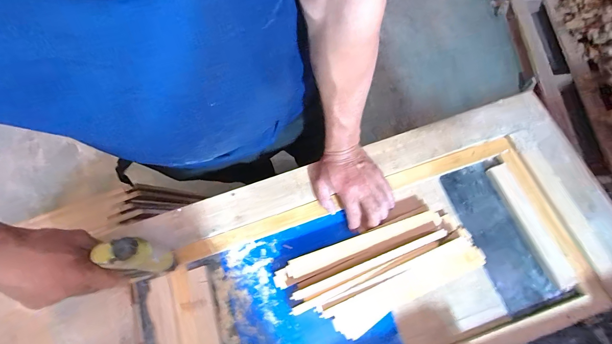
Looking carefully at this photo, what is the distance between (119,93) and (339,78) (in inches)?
9.16

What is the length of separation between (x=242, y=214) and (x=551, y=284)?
0.514 metres

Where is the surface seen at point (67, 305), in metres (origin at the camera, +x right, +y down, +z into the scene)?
(-0.392, 0.219, 0.473)

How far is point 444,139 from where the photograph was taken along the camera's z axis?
0.523 m

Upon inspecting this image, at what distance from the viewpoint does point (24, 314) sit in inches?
20.12

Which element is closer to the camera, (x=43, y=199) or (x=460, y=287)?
(x=460, y=287)

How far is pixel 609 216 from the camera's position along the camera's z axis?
48.0 centimetres

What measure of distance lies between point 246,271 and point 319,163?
221mm

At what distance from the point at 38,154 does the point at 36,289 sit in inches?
61.08

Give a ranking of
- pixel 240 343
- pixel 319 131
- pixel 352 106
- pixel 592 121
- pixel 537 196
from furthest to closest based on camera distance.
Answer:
pixel 592 121
pixel 319 131
pixel 537 196
pixel 240 343
pixel 352 106

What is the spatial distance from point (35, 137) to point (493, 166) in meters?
1.975

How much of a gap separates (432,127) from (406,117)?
36.23 inches

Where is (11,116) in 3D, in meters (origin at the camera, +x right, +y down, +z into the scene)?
(-0.213, -0.040, 0.209)

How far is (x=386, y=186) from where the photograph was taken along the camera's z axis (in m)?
0.485

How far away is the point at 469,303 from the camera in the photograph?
17.71 inches

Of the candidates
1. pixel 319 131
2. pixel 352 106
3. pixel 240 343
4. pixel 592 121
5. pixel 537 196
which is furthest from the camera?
pixel 592 121

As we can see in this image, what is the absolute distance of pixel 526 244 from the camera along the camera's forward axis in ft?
1.570

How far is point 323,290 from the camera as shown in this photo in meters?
0.447

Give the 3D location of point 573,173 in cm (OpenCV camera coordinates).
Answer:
(46.8, 0.3, 50.2)

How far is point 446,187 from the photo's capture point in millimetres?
523

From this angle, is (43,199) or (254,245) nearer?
(254,245)

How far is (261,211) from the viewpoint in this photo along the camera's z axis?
50.4 cm

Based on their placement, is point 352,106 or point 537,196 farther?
point 537,196
